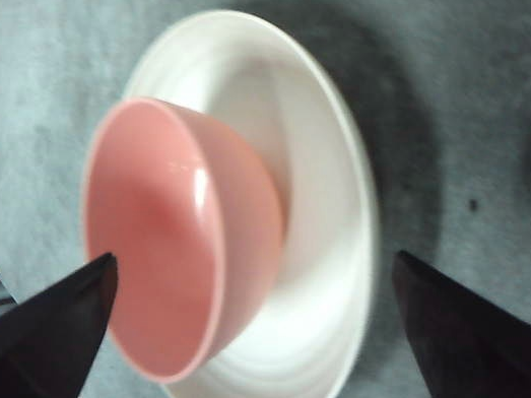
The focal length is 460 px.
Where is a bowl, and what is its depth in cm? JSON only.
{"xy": [176, 240], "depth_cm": 25.2}
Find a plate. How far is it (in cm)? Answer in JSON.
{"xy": [328, 218], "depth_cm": 19.0}
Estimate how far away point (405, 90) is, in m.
0.17
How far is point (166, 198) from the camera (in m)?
0.25
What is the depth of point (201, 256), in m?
0.25
